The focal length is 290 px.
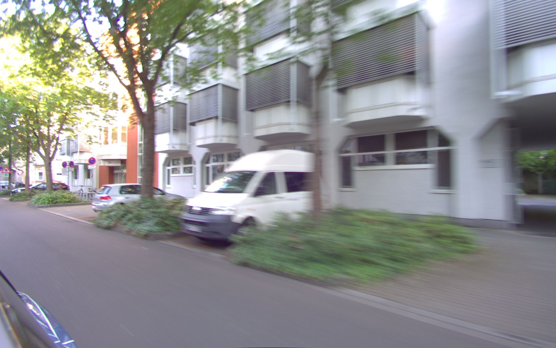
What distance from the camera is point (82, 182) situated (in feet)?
108

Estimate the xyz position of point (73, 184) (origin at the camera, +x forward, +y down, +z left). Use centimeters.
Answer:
(3529, 133, 2442)

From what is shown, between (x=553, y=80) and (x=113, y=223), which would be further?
(x=113, y=223)

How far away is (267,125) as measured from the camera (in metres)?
12.5

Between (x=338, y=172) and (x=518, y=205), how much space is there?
5720 mm

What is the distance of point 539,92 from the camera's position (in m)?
6.78

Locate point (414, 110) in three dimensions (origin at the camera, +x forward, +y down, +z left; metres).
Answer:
(8.86, -1.86, -4.33)

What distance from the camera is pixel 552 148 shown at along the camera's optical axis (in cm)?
1781

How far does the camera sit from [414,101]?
352 inches

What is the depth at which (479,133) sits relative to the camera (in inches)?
336

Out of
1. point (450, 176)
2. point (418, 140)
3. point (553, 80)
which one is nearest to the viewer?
point (553, 80)

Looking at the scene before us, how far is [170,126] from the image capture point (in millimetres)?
17598

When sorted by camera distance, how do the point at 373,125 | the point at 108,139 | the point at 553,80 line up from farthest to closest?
the point at 108,139
the point at 373,125
the point at 553,80

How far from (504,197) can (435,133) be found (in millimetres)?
2647

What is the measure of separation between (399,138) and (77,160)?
32.1 meters

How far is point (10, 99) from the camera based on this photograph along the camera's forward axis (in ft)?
56.0

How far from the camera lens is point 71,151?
104ft

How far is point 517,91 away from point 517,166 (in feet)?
11.0

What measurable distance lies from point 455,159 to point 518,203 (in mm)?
2217

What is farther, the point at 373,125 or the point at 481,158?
the point at 373,125

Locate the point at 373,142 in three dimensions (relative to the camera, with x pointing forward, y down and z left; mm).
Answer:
(10888, -1101, -3763)

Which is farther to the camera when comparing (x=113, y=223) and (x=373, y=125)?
(x=373, y=125)

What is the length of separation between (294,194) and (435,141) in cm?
525
